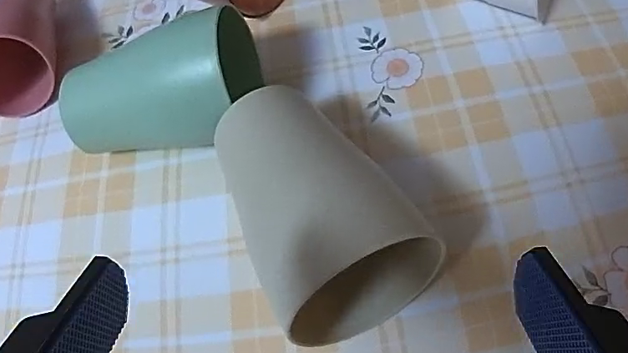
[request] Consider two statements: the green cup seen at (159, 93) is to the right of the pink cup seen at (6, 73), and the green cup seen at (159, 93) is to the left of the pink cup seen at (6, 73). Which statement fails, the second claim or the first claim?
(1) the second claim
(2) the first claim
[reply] (1) the second claim
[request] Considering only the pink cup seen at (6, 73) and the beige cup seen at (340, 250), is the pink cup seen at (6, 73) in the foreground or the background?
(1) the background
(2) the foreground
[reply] (1) the background
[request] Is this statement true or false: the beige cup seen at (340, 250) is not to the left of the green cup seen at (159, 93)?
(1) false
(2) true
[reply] (2) true
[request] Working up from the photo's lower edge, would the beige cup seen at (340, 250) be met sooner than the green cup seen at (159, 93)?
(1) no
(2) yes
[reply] (2) yes
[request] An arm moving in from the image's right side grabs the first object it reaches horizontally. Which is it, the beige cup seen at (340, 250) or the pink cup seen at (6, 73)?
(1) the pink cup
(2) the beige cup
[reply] (2) the beige cup
